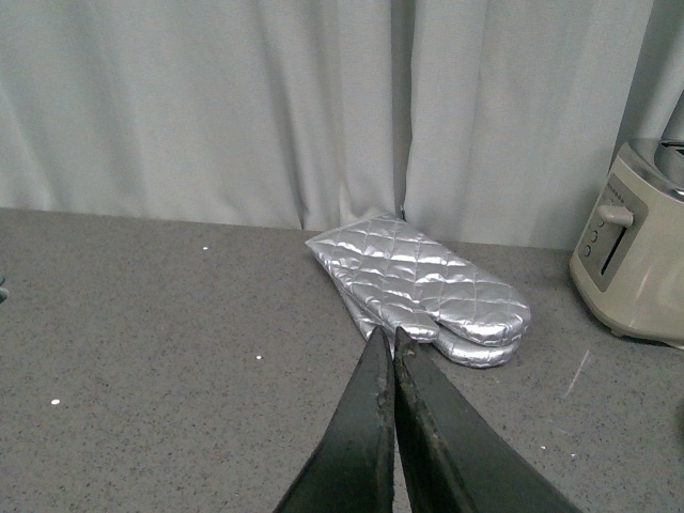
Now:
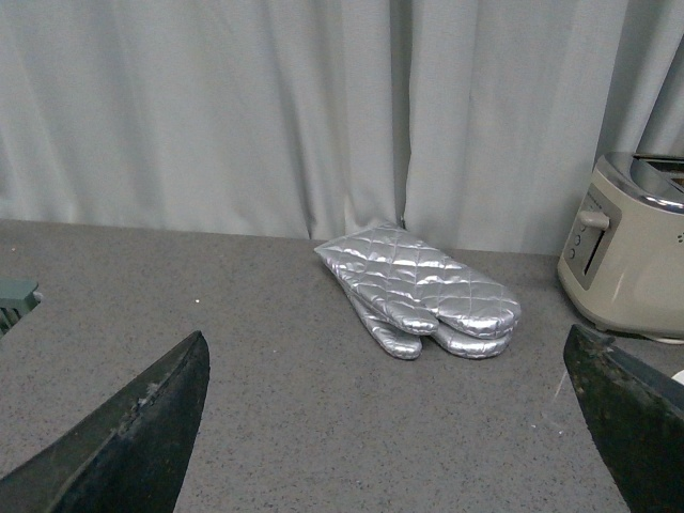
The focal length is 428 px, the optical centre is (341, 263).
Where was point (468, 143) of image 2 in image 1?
[475, 127]
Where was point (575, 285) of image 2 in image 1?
[590, 286]
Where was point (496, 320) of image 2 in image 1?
[503, 326]
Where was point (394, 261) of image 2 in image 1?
[392, 256]
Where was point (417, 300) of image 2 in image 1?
[416, 302]
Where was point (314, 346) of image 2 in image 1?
[303, 352]
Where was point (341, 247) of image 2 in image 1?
[334, 240]
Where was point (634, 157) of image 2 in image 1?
[661, 144]
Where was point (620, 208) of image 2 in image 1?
[646, 203]
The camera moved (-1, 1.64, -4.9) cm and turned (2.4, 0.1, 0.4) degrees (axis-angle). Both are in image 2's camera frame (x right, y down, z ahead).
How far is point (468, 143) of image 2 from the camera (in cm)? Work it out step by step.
In image 1: (475, 127)
Lens distortion: small
Corrected for the turn = (475, 127) rotated by (-2.4, -0.1, -0.4) degrees = (472, 146)
Shift in x = 472 - 468 = 4 px, too small to triangulate
Estimated depth: about 60.2 cm
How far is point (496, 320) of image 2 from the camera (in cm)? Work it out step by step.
In image 1: (503, 326)
Lens distortion: small
Corrected for the turn = (503, 326) rotated by (-2.4, -0.1, -0.4) degrees = (504, 343)
Shift in y = 343 - 320 = 23 px
Pixels from centre = 343 - 263 = 80 px
Depth = (focal length * move down - pixels from centre * move ahead) / shift = (428 * 1.64 - 80 * (-4.9)) / 23 = (701.92 - (-392)) / 23 = 1093.92 / 23 = 47.6 cm
